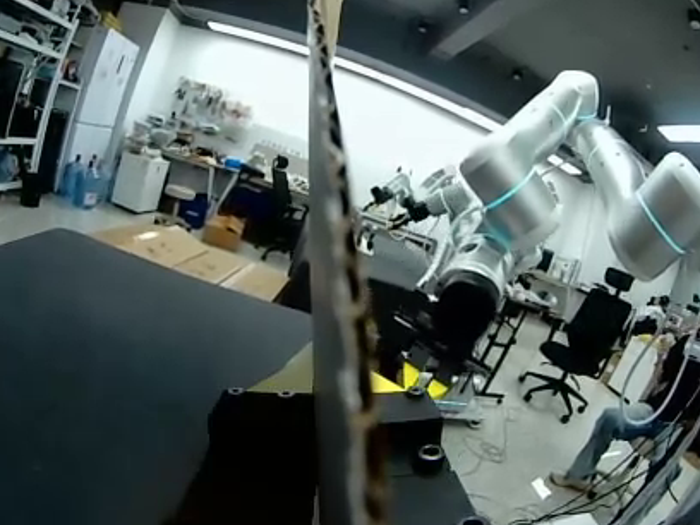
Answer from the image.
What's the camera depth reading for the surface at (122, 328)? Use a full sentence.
Looking through the camera, the surface at (122, 328) is about 0.43 m away.
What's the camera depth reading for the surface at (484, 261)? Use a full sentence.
Looking through the camera, the surface at (484, 261) is about 0.48 m away.
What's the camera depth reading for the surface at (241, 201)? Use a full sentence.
Looking through the camera, the surface at (241, 201) is about 4.23 m away.
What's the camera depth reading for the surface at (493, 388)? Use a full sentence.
Looking through the camera, the surface at (493, 388) is about 2.50 m away.
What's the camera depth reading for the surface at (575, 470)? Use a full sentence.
Looking through the camera, the surface at (575, 470) is about 1.48 m away.
